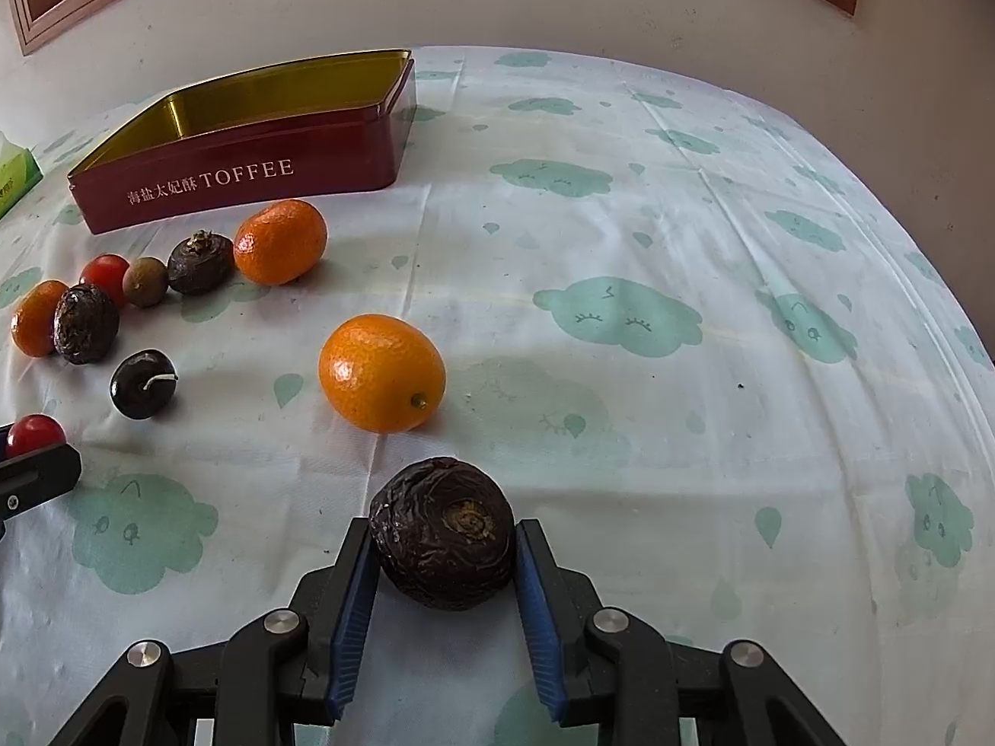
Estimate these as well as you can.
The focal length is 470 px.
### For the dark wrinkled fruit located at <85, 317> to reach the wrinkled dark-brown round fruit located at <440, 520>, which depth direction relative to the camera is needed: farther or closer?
closer

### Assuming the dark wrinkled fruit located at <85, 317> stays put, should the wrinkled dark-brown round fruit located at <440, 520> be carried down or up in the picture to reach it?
up

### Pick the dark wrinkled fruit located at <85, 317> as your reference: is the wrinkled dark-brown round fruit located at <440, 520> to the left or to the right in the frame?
right

